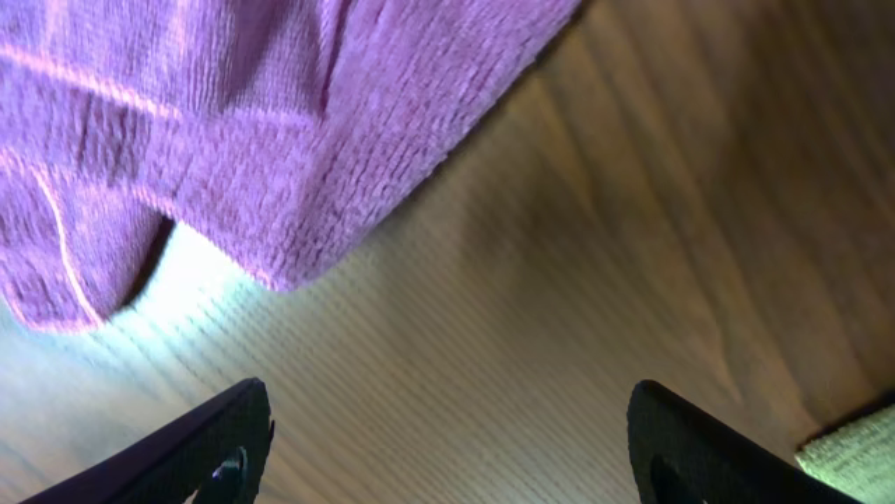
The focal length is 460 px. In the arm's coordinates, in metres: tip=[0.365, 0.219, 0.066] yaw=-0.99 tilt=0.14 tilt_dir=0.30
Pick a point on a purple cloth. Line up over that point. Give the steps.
Purple cloth: at (253, 118)
Going straight down, the gripper lands at: (436, 281)
Gap right in the image ≈ -0.054 m
Gap up in the image ≈ 0.060 m
Image right, in the arm's axes = (cos(yaw), sin(yaw)) = (cos(-0.99), sin(-0.99)) = (0.549, -0.836)
Image up, in the arm's axes = (-sin(yaw), cos(yaw)) = (0.836, 0.549)
Move = gap right · image right + gap up · image up = -0.054 · (0.549, -0.836) + 0.060 · (0.836, 0.549) = (0.021, 0.078) m
Target = tip + move = (0.365, 0.219) + (0.021, 0.078) = (0.386, 0.297) m
Length of the move = √(0.021² + 0.078²) = 0.081 m
Lined up already (within 0.02 m)? 0.081 ≥ 0.02, so no
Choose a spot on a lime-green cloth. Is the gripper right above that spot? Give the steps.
Lime-green cloth: at (846, 459)
Going straight down, the gripper lands at: (436, 281)
Gap right in the image ≈ 0.162 m
Gap up in the image ≈ -0.070 m
Image right, in the arm's axes = (cos(yaw), sin(yaw)) = (cos(-0.99), sin(-0.99)) = (0.549, -0.836)
Image up, in the arm's axes = (-sin(yaw), cos(yaw)) = (0.836, 0.549)
Move = gap right · image right + gap up · image up = 0.162 · (0.549, -0.836) + (-0.070) · (0.836, 0.549) = (0.030, -0.174) m
Target = tip + move = (0.365, 0.219) + (0.030, -0.174) = (0.395, 0.045) m
Length of the move = √(0.030² + (-0.174)²) = 0.177 m
Lined up (within 0.02 m)? 0.177 ≥ 0.02, so no
